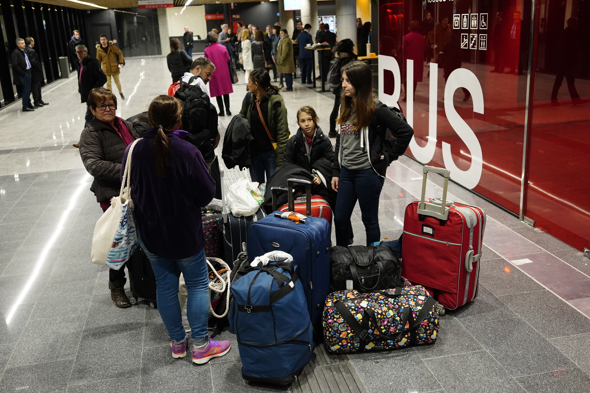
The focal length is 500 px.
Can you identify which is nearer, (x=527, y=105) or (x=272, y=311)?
(x=272, y=311)

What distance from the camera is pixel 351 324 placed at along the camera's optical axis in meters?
2.80

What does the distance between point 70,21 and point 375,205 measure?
91.4 feet

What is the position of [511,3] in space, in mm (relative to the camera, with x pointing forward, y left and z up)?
(4570, -1972, 1755)

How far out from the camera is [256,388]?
2.66 metres

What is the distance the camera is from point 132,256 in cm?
344

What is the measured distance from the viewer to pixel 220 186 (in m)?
4.00

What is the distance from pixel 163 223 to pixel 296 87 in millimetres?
12935

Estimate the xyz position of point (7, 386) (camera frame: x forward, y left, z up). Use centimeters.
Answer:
(276, 158, -105)

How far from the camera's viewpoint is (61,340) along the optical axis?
317 centimetres

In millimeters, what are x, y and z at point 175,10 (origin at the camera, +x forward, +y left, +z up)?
(32875, 7787, 12183)

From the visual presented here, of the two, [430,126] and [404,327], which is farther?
[430,126]

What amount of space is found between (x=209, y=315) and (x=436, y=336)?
139cm

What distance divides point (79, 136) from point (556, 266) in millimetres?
7926

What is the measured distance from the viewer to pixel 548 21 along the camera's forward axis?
13.6 feet

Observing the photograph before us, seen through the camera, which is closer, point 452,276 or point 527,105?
point 452,276

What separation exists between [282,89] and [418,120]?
27.0 ft

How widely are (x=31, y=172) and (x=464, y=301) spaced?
20.5 ft

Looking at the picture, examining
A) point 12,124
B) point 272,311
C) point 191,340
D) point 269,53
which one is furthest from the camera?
point 269,53

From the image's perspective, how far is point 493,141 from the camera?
5016mm

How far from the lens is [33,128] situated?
10492 millimetres

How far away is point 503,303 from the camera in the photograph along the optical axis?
3354 mm

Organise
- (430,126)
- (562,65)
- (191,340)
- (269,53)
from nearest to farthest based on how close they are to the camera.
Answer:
1. (191,340)
2. (562,65)
3. (430,126)
4. (269,53)
